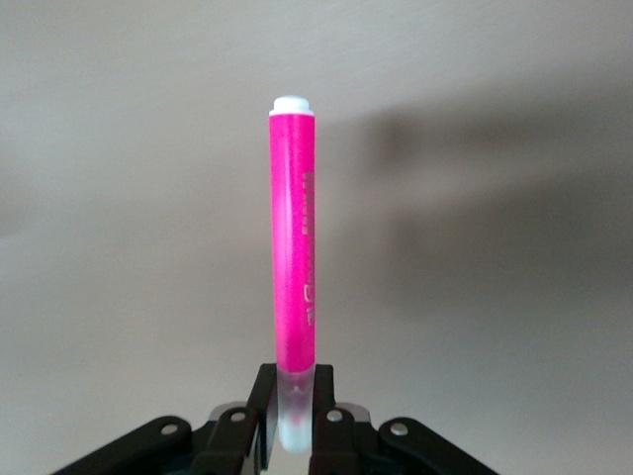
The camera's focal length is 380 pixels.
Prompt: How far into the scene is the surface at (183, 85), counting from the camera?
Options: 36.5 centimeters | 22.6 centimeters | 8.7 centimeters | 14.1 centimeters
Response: 22.6 centimeters

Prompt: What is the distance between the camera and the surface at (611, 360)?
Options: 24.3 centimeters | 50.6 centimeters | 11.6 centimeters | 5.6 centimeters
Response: 24.3 centimeters

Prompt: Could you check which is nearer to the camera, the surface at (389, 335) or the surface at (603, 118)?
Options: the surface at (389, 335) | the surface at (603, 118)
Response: the surface at (603, 118)

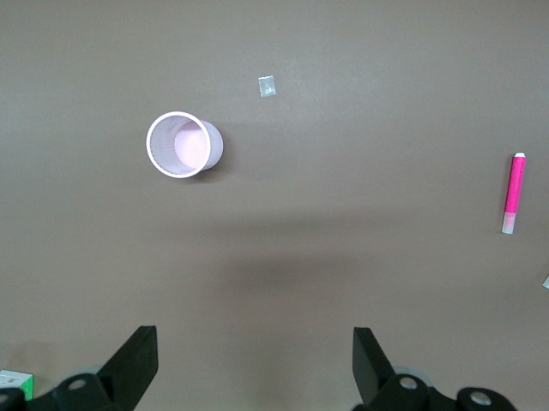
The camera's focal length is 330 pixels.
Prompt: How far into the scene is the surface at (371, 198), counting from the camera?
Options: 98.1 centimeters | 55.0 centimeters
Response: 55.0 centimeters

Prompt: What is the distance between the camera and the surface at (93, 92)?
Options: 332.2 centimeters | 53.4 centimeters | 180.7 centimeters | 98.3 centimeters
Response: 53.4 centimeters

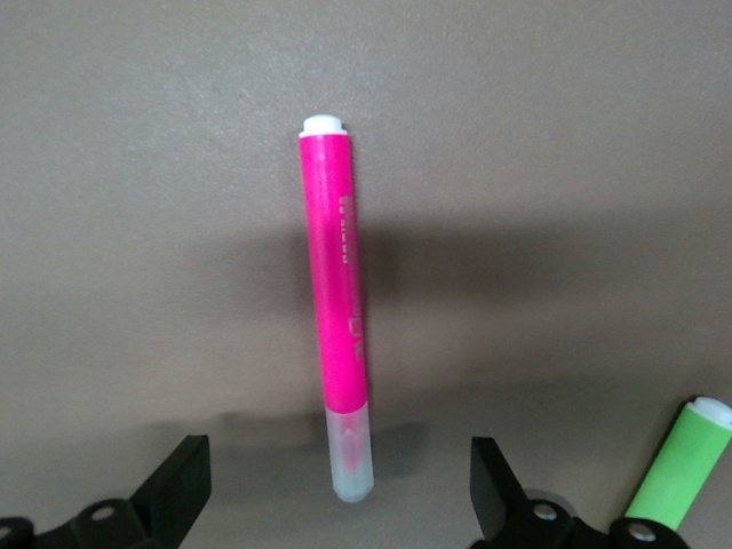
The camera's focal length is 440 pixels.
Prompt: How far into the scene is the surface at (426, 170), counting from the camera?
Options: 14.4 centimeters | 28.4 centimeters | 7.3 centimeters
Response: 14.4 centimeters

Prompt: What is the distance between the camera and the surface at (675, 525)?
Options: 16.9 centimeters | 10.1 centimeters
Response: 16.9 centimeters

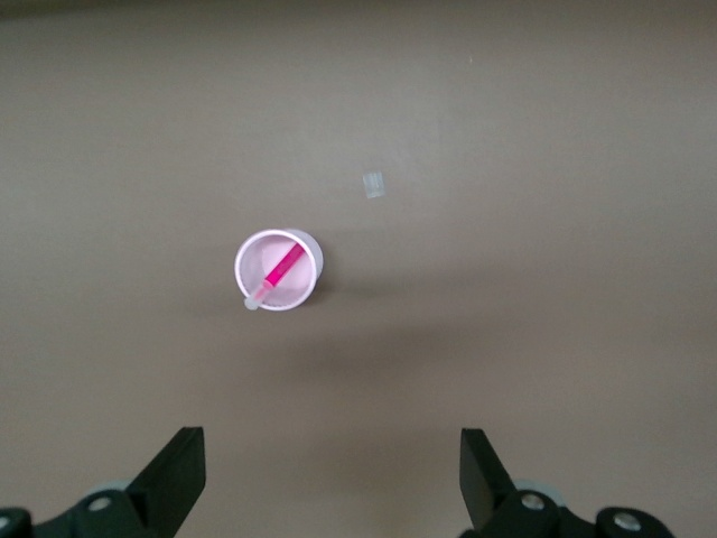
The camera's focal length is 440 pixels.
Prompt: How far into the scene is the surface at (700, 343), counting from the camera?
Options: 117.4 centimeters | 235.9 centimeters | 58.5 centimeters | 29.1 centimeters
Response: 58.5 centimeters

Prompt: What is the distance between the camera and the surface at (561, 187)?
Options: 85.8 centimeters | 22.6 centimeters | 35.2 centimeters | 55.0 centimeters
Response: 55.0 centimeters

